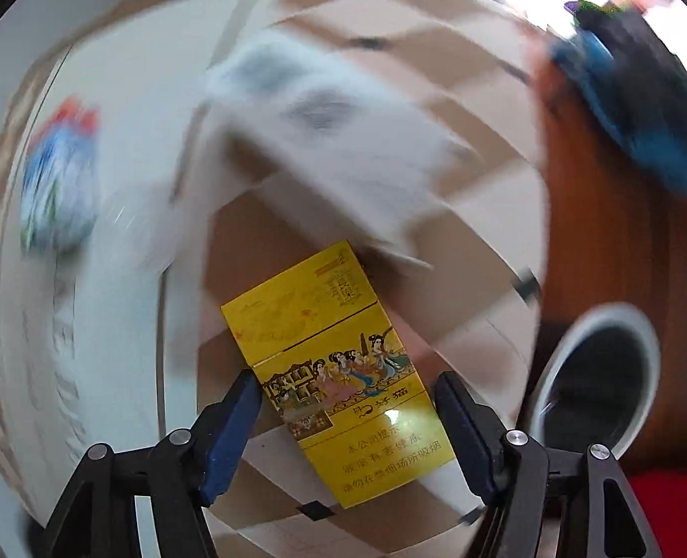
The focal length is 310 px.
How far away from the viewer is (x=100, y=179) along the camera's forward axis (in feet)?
0.571

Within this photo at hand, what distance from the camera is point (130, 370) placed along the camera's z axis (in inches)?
6.35

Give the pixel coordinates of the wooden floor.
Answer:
(615, 236)

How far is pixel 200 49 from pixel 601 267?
2.738 feet

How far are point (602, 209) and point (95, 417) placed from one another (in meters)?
0.962

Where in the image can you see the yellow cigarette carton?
(335, 371)

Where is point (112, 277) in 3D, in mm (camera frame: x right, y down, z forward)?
(-157, -3, 167)

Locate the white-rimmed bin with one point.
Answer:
(600, 381)

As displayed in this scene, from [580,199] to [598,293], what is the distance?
0.230 metres

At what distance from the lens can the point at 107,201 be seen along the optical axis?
0.171 metres

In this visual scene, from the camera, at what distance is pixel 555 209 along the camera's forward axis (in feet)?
1.853

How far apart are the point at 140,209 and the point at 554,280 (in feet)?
2.336

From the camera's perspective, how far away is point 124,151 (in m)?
0.174

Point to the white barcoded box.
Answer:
(320, 141)

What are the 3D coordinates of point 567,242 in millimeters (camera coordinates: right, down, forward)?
(503, -89, 559)

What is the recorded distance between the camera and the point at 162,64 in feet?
0.583

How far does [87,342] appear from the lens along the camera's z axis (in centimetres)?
16.5

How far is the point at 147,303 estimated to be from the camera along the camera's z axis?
16.3 centimetres
